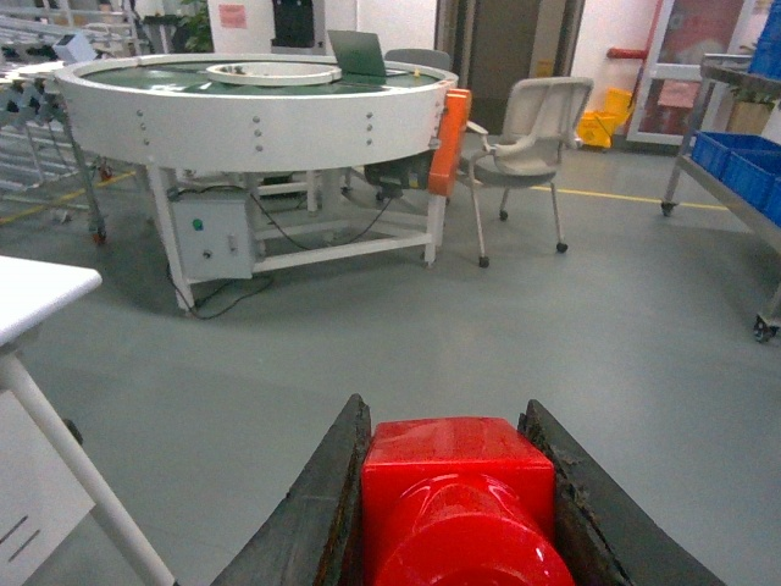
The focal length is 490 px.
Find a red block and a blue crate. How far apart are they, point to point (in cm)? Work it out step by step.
Red block: pixel (457, 488), depth ≈ 7.3 cm
Blue crate: pixel (712, 151), depth ≈ 263.2 cm
Offset across the image ≈ 191.6 cm
Depth offset = 263.2 - 7.3 = 255.9 cm
Total distance = √(offset across the image² + depth offset²) = √(191.6² + 255.9²) = 319.7 cm
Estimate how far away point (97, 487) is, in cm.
84.3
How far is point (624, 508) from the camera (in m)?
0.07
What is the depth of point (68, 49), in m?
2.51
